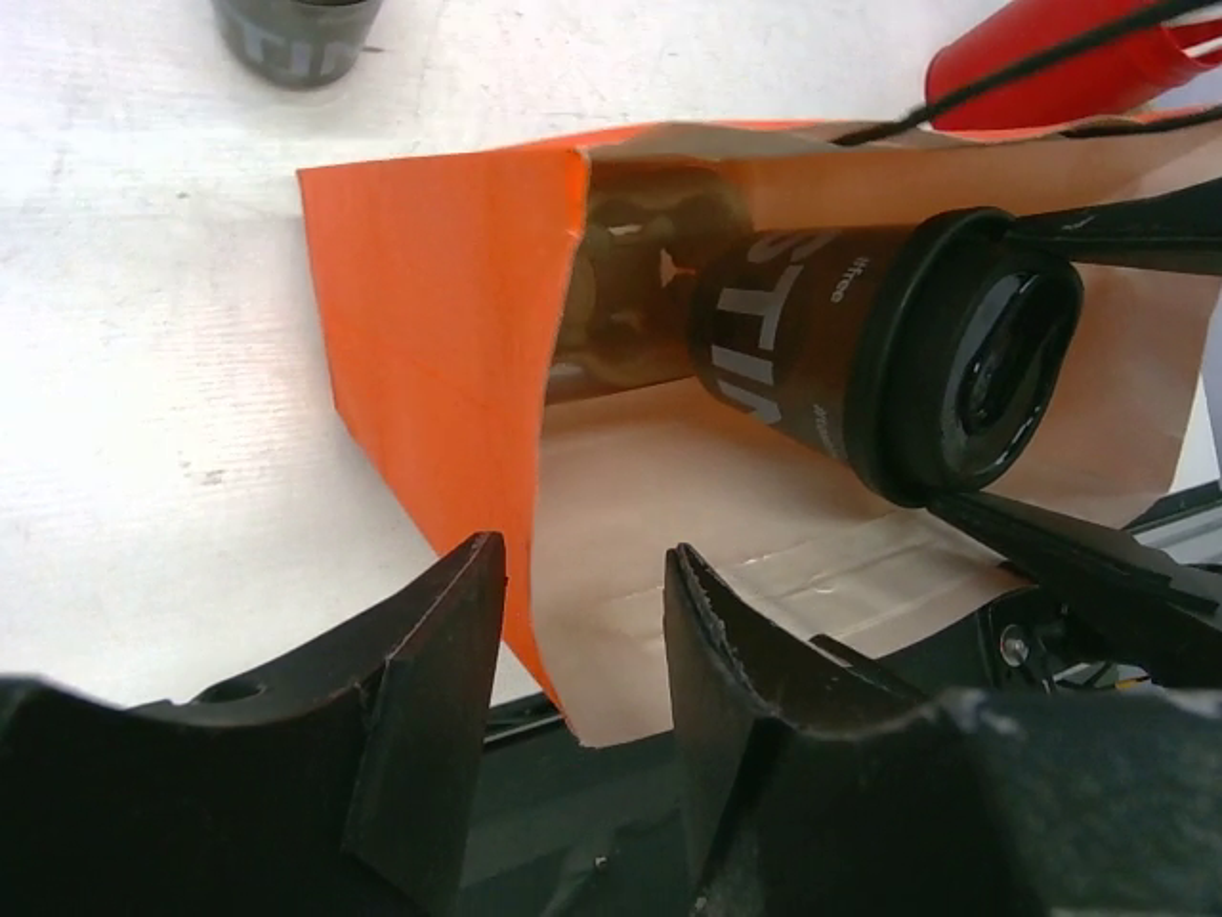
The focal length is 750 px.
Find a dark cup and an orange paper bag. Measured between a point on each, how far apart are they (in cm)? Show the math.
Dark cup: at (298, 42), depth ≈ 31.2 cm
Orange paper bag: at (821, 545), depth ≈ 24.7 cm
Gap in the image plane ≈ 28.6 cm
Depth gap = 31.2 − 24.7 = 6.5 cm
Distance = √(gap in the image plane² + depth gap²) = √(28.6² + 6.5²) = 29.3 cm
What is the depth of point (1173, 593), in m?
0.162
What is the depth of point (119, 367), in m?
0.325
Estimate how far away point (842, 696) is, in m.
0.073
